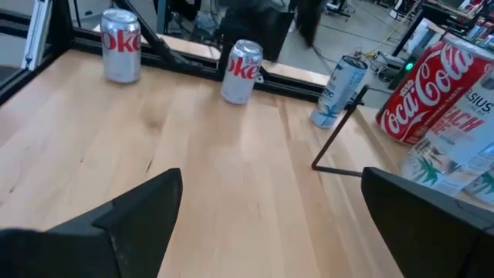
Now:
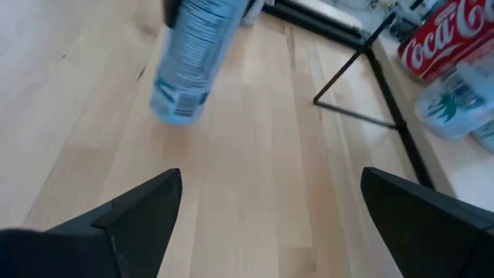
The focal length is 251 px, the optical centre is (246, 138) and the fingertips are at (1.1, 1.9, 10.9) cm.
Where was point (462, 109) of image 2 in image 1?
[442, 173]
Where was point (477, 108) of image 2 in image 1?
[455, 171]
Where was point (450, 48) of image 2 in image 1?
[419, 115]
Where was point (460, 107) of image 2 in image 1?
[439, 172]
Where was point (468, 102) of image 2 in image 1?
[445, 166]
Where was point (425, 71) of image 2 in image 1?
[404, 136]
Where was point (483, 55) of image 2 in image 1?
[445, 126]
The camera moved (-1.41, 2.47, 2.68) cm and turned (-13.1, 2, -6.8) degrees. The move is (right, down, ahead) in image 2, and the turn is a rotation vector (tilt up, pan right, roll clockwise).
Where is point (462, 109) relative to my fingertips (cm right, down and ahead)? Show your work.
Same point in image 1: (442, 173)
Lens distortion: small
With the camera's turn undone = (442, 173) rotated by (13.1, -2, 6.8) degrees = (424, 137)
Disparity in x = 424 - 462 = -38 px
Pixels from centre = 424 - 246 = 178 px
Depth = (focal length * move right - pixels from centre * move ahead) / disparity = (251 * (-1.41) - 178 * 2.68) / (-38) = (-353.91 - 477.04) / (-38) = -830.95 / (-38) = 21.9 cm
Right of the camera ~ 19.2 cm
Down from the camera ~ -2.6 cm
From the fingertips = (right, down, depth) - fingertips = (19.2, -2.6, 21.9) - (1.1, 1.9, 10.9) = (18.1, -4.5, 11.0) cm
If I closed now, would that point be between the fingertips? no
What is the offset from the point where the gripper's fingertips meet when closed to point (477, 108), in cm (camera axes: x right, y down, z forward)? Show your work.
Same point in image 1: (455, 171)
Lens distortion: small
With the camera's turn undone = (455, 171) rotated by (13.1, -2, 6.8) degrees = (436, 136)
Disparity in x = 436 - 477 = -41 px
Pixels from centre = 436 - 246 = 190 px
Depth = (focal length * move right - pixels from centre * move ahead) / disparity = (251 * (-1.41) - 190 * 2.68) / (-41) = (-353.91 - 509.2) / (-41) = -863.11 / (-41) = 21.1 cm
Right of the camera ~ 19.7 cm
Down from the camera ~ -2.5 cm
From the fingertips = (right, down, depth) - fingertips = (19.7, -2.5, 21.1) - (1.1, 1.9, 10.9) = (18.6, -4.4, 10.2) cm
If I closed now, would that point be between the fingertips? no
